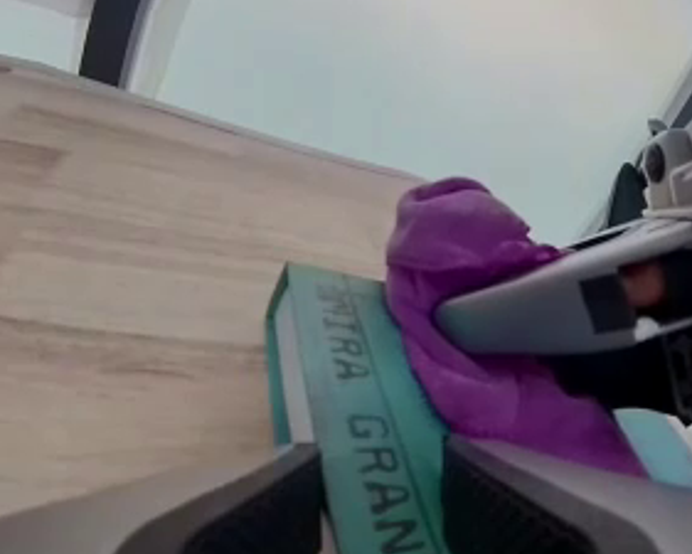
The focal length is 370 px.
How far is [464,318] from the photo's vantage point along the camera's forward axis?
0.136m

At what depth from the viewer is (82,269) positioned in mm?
155

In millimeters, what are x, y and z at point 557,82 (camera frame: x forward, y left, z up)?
(870, -588, 545)

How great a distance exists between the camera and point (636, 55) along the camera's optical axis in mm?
846

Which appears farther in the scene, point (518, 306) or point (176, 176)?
point (176, 176)

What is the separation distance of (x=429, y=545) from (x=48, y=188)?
0.843 ft

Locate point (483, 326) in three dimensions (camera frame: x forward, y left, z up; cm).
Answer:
(13.2, -5.1, -1.9)

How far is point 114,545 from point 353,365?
0.302 ft

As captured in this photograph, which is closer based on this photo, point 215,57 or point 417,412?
point 417,412

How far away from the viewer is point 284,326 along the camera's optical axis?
15.7cm

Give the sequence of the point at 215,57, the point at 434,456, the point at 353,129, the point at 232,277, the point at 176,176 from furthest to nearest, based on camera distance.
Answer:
1. the point at 353,129
2. the point at 215,57
3. the point at 176,176
4. the point at 232,277
5. the point at 434,456

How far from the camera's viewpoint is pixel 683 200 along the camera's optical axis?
0.367 feet

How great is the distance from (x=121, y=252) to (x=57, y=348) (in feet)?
0.223

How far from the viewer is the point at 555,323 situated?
0.382ft

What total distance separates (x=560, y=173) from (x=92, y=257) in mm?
1276

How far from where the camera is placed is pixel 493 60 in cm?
79.9

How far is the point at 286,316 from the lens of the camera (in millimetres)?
154

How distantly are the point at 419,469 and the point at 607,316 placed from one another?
0.078 m

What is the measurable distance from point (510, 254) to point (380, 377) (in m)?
0.068

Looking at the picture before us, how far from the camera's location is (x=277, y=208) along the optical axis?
0.286 m

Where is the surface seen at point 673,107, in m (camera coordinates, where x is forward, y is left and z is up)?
(0.966, -1.154, 0.599)

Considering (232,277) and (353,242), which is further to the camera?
(353,242)

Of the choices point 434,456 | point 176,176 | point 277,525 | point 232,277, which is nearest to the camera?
point 277,525
